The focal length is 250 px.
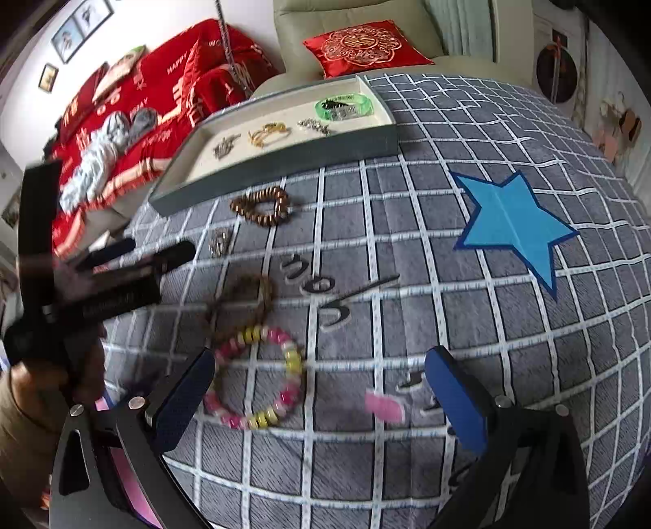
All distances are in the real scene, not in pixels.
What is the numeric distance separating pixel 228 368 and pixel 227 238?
0.116 meters

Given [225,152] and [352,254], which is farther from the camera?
[225,152]

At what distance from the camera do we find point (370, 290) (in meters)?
0.156

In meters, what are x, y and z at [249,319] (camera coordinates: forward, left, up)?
(0.165, 0.047, -0.028)

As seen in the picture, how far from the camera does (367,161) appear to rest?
220mm

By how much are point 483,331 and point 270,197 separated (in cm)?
19.4

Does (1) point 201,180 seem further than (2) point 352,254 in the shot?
Yes

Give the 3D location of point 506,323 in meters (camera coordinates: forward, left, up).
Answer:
(0.120, -0.115, -0.028)

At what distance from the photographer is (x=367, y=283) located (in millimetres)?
158

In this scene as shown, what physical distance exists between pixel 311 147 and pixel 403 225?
0.366 ft

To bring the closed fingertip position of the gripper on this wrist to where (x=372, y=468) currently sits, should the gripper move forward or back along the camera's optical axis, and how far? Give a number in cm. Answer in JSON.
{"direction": "back", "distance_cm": 2.6}

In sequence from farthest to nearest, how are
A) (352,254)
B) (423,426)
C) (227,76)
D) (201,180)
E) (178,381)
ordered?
1. (227,76)
2. (201,180)
3. (352,254)
4. (423,426)
5. (178,381)

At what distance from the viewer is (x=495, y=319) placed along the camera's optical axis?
0.124m

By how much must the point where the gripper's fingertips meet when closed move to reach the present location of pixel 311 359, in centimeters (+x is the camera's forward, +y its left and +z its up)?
(1.4, 0.6, -1.2)

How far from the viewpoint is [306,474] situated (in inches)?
4.26

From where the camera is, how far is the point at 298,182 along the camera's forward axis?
228mm

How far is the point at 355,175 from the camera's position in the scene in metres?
0.213

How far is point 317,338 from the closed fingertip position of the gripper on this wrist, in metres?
0.020

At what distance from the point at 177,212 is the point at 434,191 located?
281 mm

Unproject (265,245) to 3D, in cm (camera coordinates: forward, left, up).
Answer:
(19.7, 4.3, 2.6)

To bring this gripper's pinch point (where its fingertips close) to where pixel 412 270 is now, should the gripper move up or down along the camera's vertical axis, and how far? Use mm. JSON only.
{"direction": "up", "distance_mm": 41}

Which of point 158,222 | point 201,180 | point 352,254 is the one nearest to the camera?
point 352,254

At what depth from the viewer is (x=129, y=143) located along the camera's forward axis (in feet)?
3.193

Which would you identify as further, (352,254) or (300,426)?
(352,254)

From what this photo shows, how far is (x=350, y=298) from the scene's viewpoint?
6.18 inches

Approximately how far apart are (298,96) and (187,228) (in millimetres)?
272

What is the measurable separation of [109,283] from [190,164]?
294 mm
